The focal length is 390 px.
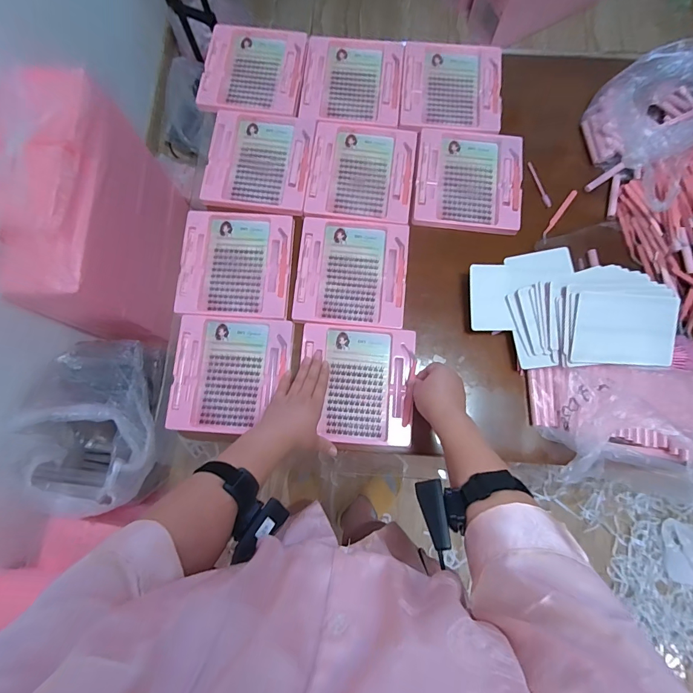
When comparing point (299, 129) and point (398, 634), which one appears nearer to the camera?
point (398, 634)

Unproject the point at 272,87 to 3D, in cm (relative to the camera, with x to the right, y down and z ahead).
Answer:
(-15.1, -52.9, 80.1)

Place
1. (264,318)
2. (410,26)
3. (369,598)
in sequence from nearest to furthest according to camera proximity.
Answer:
(369,598)
(264,318)
(410,26)

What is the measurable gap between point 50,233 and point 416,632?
105.1 centimetres

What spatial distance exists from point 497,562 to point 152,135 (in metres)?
1.943

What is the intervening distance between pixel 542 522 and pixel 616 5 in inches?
98.33

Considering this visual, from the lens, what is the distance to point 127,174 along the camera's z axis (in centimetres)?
115.2

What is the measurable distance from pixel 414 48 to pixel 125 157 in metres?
0.849

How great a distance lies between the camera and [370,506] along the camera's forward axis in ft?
4.287

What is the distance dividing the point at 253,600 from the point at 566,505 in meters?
1.418

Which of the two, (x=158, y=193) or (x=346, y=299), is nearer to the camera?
(x=346, y=299)

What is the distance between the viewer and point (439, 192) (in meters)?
0.731

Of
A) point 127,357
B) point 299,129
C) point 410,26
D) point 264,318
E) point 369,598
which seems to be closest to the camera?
point 369,598

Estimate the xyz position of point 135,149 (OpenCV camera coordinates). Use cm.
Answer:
(-63.5, -59.2, 118.0)

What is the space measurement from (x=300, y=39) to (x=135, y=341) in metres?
0.889

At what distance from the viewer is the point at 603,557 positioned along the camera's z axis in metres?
1.361

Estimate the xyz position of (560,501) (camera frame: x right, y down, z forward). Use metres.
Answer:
(0.749, 0.542, 1.371)

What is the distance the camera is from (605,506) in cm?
137.6

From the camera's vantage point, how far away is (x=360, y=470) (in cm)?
141.3

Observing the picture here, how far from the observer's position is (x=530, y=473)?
1.419 m

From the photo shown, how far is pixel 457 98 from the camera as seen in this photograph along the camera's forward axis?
78.3 centimetres

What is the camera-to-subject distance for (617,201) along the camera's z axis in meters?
0.726
